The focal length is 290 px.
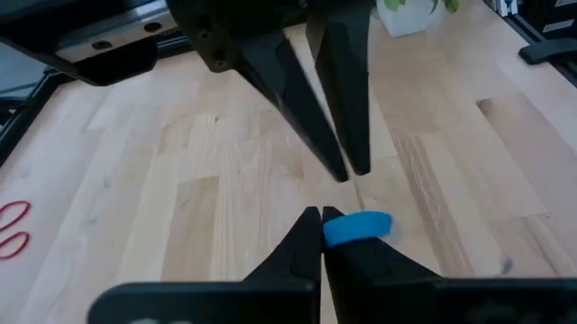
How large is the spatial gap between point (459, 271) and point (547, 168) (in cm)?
12.3

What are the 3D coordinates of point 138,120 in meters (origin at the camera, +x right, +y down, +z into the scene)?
(-0.218, -0.065, 0.416)

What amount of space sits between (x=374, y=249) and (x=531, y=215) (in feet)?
0.741

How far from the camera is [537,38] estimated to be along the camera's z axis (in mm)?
337

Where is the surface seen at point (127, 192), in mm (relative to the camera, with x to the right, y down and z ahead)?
(-189, 31, 335)

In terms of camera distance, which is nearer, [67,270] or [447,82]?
[67,270]

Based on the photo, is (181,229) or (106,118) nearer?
(181,229)

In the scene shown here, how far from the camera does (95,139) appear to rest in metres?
0.411

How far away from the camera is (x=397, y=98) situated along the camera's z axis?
0.329 meters

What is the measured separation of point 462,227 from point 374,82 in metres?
0.198

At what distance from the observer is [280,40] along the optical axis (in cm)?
9.6

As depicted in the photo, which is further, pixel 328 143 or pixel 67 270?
pixel 67 270

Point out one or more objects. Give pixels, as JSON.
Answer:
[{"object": "blue rubber band", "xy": [357, 226]}]

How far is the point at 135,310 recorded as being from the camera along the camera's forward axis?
0.117 feet

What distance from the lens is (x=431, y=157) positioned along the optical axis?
0.273 metres

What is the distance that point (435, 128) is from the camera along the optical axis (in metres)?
0.293

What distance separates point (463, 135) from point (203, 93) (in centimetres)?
33.3

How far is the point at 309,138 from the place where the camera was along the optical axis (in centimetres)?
10.1
